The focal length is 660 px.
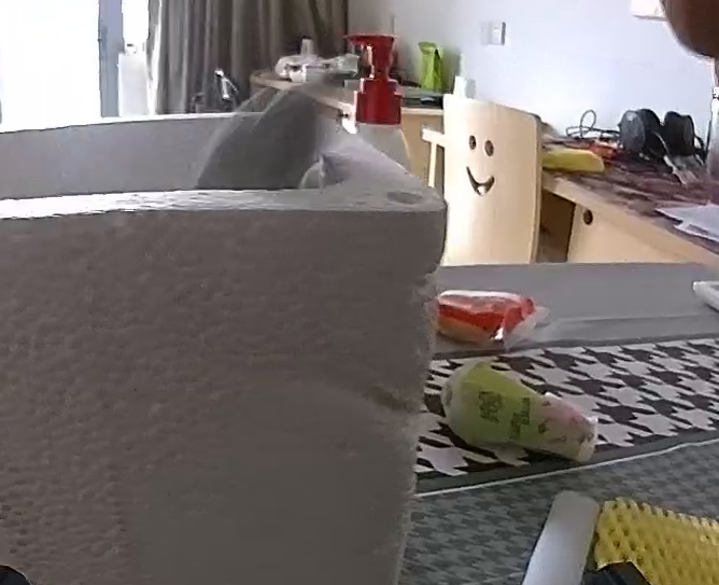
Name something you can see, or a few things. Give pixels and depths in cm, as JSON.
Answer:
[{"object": "red packet", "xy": [485, 316], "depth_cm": 44.2}, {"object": "green-pink pouch", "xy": [507, 413], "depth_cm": 31.8}, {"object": "white foam box", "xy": [109, 423], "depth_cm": 13.4}]

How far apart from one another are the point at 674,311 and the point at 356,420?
1.588 ft

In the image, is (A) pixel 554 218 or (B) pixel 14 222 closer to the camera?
(B) pixel 14 222

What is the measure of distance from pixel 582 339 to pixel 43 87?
3.718 m

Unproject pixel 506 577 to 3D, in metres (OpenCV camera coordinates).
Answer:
(0.062, 0.114, 0.248)

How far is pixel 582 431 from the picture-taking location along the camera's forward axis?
31.3 cm

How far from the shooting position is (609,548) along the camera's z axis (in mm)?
247

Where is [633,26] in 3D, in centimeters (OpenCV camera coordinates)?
(73.9, -73.0, 158.4)

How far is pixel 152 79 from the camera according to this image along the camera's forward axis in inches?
134.61

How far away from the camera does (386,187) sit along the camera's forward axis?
0.148m

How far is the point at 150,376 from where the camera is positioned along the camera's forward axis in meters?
0.133

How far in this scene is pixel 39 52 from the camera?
3308mm

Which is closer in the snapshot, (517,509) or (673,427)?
(517,509)

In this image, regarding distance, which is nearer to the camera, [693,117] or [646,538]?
[646,538]

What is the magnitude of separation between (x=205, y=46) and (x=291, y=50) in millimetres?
491

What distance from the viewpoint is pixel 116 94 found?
11.685 feet

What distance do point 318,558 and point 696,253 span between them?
79.1cm

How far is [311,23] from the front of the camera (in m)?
3.601
